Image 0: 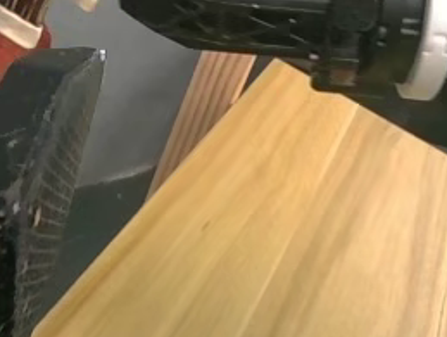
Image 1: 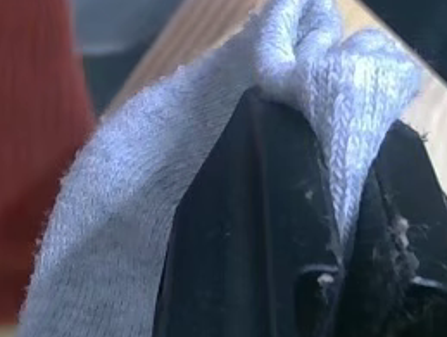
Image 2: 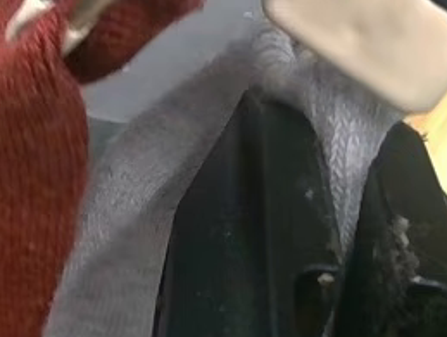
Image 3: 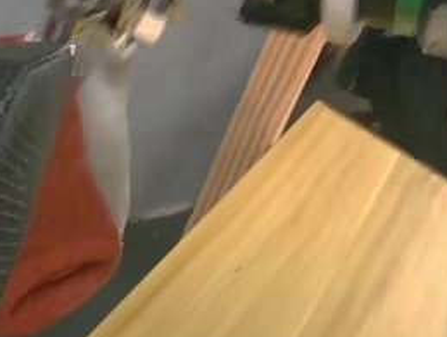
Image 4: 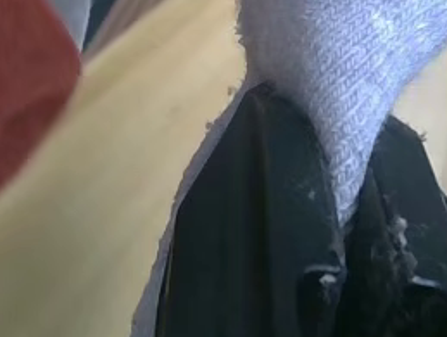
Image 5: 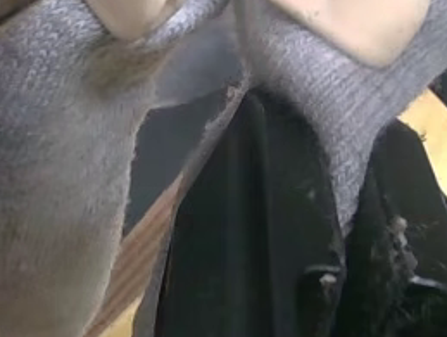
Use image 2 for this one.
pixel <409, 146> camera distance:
2.9 in.
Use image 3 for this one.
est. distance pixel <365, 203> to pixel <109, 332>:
9.5 in.
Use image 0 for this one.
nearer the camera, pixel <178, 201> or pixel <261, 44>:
Pixel <261, 44>.
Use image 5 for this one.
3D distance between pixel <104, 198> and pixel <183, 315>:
1.9 in.
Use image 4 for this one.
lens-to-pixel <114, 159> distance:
12.1 in.
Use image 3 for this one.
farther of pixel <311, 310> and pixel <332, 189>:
Pixel <332, 189>.
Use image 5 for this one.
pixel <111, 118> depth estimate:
3.7 in.
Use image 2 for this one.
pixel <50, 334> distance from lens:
3.7 in.
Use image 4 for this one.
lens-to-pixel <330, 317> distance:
2.4 in.
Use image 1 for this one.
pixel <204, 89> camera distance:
4.4 in.
